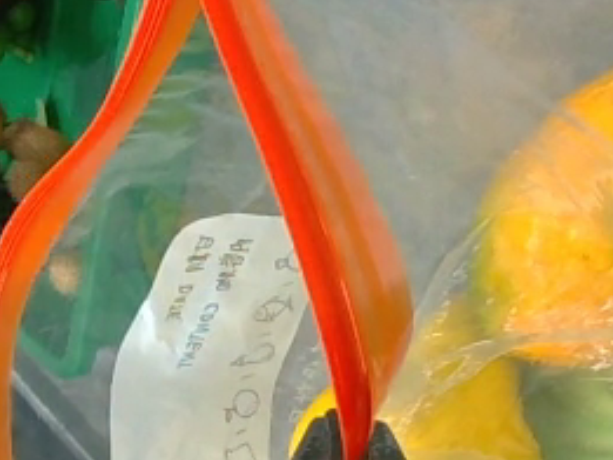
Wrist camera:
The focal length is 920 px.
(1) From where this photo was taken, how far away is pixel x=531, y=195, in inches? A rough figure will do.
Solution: 10 inches
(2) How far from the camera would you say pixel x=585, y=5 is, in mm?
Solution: 353 millimetres
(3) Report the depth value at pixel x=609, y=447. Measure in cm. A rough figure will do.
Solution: 26 centimetres
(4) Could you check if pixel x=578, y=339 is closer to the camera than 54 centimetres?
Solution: yes
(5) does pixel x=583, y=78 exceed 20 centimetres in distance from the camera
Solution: yes
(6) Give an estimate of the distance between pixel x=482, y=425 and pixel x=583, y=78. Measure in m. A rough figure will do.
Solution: 0.17 metres
